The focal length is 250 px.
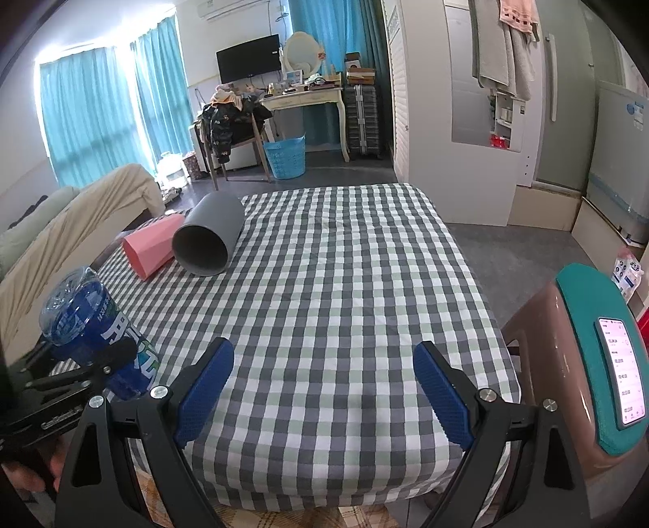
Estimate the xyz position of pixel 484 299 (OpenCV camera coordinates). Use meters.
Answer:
(0.149, 0.025, 0.199)

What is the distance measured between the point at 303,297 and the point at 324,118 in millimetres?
2539

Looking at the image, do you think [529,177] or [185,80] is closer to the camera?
[529,177]

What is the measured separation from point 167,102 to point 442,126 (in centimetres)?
337.5

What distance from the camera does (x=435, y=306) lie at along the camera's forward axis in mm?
202

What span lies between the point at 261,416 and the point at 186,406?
104 mm

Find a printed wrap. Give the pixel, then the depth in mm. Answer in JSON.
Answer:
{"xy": [119, 334], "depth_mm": 137}

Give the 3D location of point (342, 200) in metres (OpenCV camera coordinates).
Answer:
(0.026, -0.110, 0.366)

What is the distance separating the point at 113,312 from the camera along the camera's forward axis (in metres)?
0.134

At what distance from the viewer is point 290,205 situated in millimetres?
371

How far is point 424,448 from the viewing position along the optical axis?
119 millimetres

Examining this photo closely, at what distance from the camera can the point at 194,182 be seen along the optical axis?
7.971 feet

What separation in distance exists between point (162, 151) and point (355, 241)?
12.531 ft

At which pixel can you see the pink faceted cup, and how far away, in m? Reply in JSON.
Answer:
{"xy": [152, 250], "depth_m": 0.265}

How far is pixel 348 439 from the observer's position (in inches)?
5.21

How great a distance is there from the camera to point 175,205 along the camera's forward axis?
6.574 ft

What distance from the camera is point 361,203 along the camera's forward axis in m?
0.360

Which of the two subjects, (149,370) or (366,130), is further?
(366,130)

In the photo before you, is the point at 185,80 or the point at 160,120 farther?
the point at 160,120
